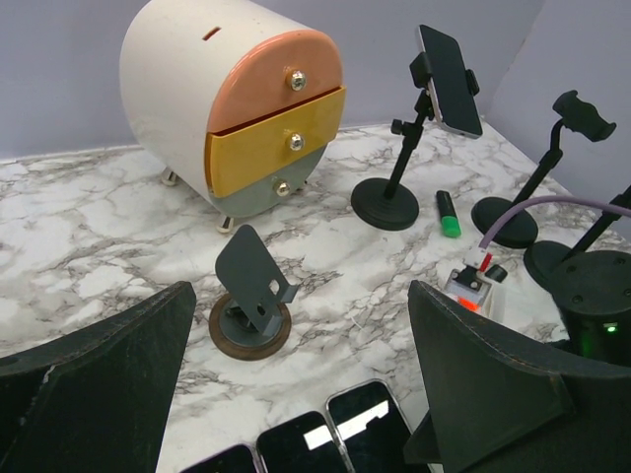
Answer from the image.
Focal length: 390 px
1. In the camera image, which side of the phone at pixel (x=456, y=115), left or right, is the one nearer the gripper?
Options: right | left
left
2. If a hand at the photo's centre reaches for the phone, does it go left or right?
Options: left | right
right
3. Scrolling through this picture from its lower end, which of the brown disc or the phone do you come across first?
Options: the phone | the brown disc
the brown disc
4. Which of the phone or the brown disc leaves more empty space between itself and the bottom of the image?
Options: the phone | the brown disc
the phone
